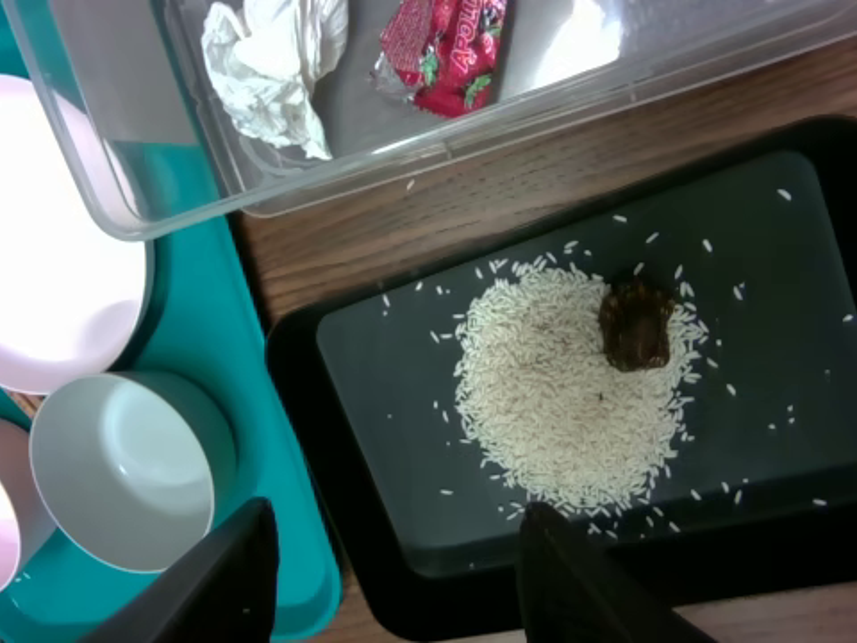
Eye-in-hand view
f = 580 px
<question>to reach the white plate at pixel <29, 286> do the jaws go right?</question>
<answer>No.</answer>
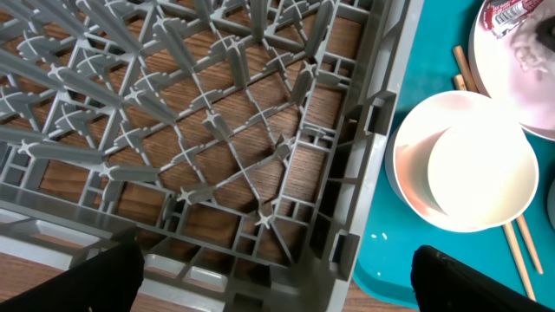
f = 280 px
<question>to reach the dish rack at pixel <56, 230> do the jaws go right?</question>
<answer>No.</answer>
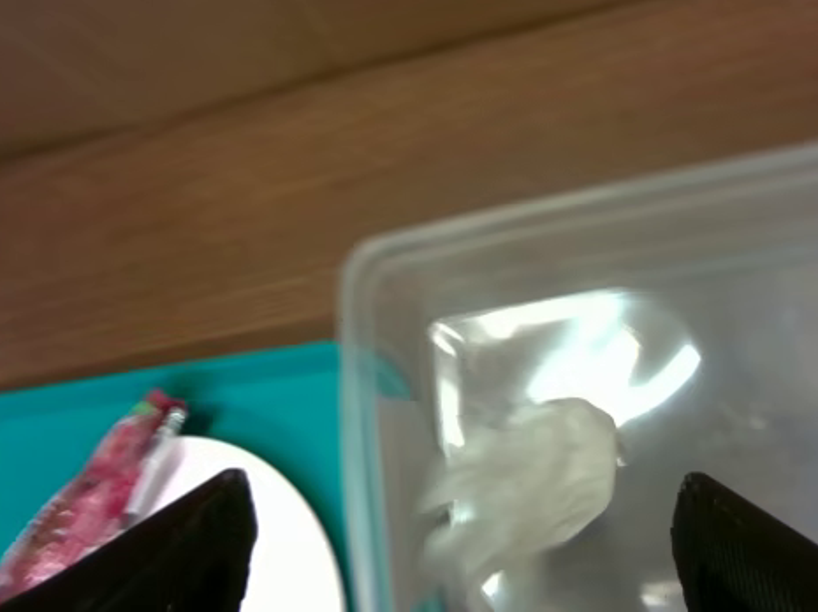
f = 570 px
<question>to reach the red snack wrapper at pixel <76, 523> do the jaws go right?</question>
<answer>No.</answer>
